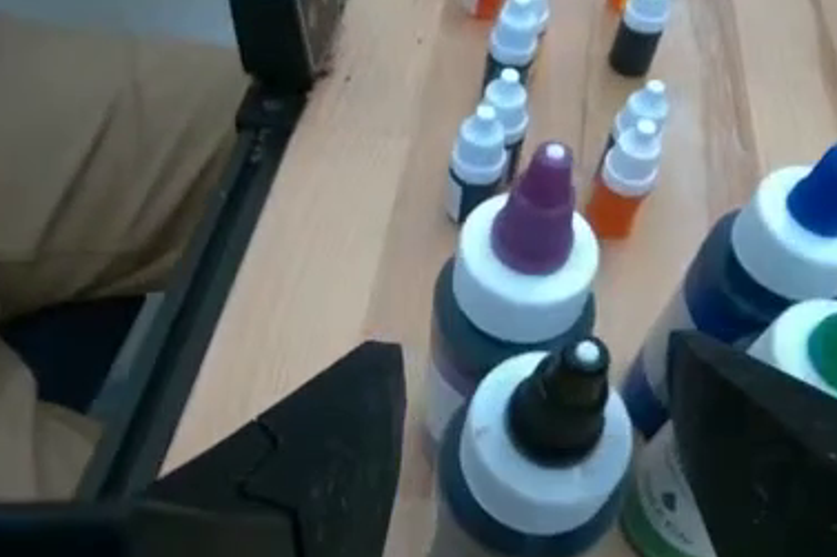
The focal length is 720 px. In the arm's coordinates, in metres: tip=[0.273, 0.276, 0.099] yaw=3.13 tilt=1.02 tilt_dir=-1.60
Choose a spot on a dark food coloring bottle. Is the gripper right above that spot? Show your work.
Dark food coloring bottle: at (533, 467)
Going straight down, the gripper lands at: (492, 550)
Error right in the picture ≈ -0.001 m
Error up in the picture ≈ -0.014 m (as if seen from straight overhead; perspective puts the point's pixel above the landing spot)
Picture right, in the arm's axes = (cos(yaw), sin(yaw)) = (cos(3.13), sin(3.13)) = (-1.000, 0.012)
Picture up, in the arm's axes = (-sin(yaw), cos(yaw)) = (-0.012, -1.000)
Move = error right × picture right + error up × picture up = -0.001 × (-1.000, 0.012) + (-0.014) × (-0.012, -1.000) = (0.001, 0.014) m
Target = tip + move = (0.273, 0.276) + (0.001, 0.014) = (0.274, 0.290) m
Length of the move = √(0.001² + 0.014²) = 0.014 m
Lined up (within 0.02 m)? 0.014 < 0.02, so yes
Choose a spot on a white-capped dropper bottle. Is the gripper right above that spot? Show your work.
White-capped dropper bottle: at (478, 152)
Going straight down, the gripper lands at: (492, 550)
Error right in the picture ≈ -0.006 m
Error up in the picture ≈ 0.113 m
Picture right, in the arm's axes = (cos(yaw), sin(yaw)) = (cos(3.13), sin(3.13)) = (-1.000, 0.012)
Picture up, in the arm's axes = (-sin(yaw), cos(yaw)) = (-0.012, -1.000)
Move = error right × picture right + error up × picture up = -0.006 × (-1.000, 0.012) + 0.113 × (-0.012, -1.000) = (0.005, -0.113) m
Target = tip + move = (0.273, 0.276) + (0.005, -0.113) = (0.278, 0.163) m
Length of the move = √(0.005² + (-0.113)²) = 0.113 m
Lined up (within 0.02 m)? 0.113 ≥ 0.02, so no
